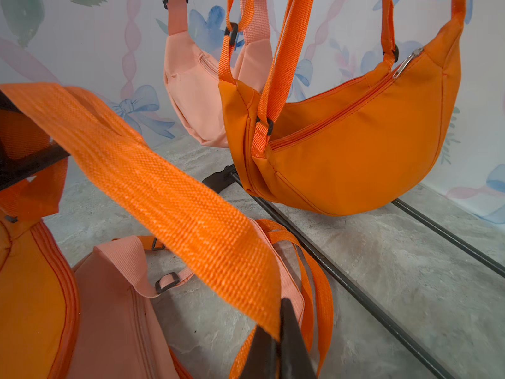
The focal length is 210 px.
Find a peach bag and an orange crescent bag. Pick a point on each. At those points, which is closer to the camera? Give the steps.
Peach bag: at (191, 67), depth ≈ 39.9 cm
Orange crescent bag: at (330, 154), depth ≈ 29.2 cm
Compare the depths: 29.2 < 39.9
Answer: orange crescent bag
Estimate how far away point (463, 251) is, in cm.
36.5
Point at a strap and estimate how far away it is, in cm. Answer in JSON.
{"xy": [208, 233], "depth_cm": 7.7}
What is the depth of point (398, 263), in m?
0.349
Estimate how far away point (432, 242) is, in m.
0.375
